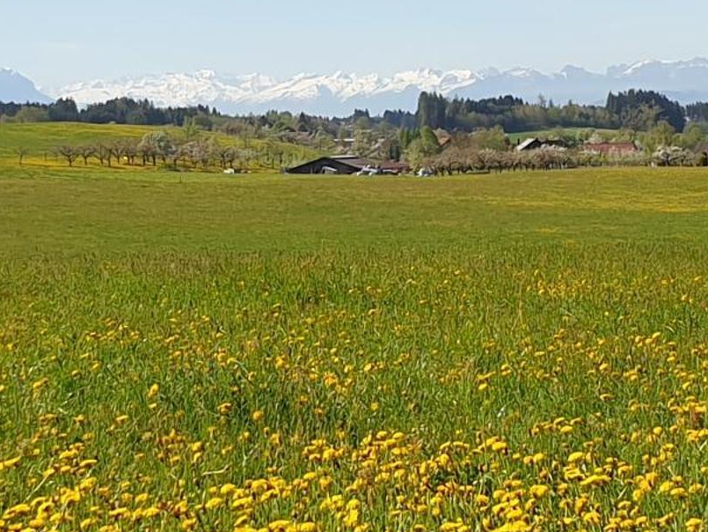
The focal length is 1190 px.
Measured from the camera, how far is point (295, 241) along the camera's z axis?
53.3 meters

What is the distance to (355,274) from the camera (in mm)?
23018

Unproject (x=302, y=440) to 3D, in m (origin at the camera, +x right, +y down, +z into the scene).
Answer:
(-0.40, 1.40, 9.60)

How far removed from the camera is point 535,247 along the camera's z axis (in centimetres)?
3270

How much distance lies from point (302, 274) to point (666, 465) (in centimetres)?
1461

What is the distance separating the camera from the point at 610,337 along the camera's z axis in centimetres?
1434

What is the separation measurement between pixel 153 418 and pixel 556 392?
3696mm

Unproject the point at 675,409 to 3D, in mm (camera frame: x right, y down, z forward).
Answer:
(2662, 1186, 9826)

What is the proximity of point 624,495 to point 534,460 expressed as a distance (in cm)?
98

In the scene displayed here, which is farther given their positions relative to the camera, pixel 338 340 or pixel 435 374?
pixel 338 340

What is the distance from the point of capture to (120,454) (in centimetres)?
917

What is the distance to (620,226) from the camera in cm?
6807

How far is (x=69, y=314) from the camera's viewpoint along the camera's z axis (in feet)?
56.1

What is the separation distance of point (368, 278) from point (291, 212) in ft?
179

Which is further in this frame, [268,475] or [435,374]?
[435,374]

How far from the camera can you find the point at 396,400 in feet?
36.3

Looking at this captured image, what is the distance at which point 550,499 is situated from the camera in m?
7.51

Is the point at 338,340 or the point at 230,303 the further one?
the point at 230,303

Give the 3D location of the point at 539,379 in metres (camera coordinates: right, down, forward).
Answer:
(1.84, 1.12, 11.78)

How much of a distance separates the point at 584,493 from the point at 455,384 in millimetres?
4376

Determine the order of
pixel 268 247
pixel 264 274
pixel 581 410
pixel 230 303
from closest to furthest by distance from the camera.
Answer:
pixel 581 410 < pixel 230 303 < pixel 264 274 < pixel 268 247

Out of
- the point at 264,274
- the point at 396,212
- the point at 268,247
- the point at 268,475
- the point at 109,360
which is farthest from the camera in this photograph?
the point at 396,212

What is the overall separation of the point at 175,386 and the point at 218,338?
323 centimetres
